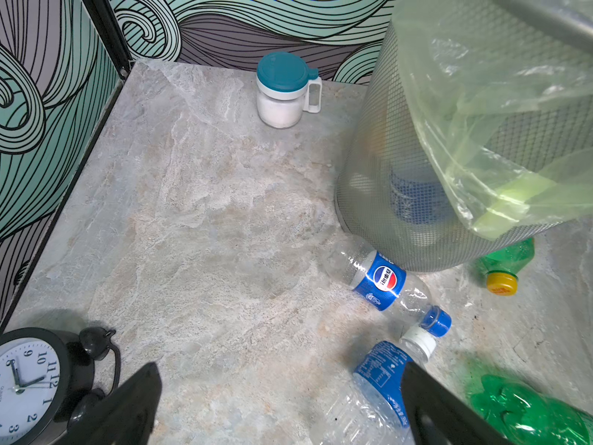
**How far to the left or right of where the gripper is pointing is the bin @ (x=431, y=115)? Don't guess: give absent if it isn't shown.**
Right 10 cm.

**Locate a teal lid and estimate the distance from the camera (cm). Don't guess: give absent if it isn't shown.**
(x=286, y=86), 39 cm

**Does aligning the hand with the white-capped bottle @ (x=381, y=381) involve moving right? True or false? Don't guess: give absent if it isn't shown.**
True.

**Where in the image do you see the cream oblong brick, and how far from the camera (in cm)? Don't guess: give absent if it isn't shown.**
absent

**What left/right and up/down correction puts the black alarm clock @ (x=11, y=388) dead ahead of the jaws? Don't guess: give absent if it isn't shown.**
Left 26 cm and down 15 cm.

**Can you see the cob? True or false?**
False.

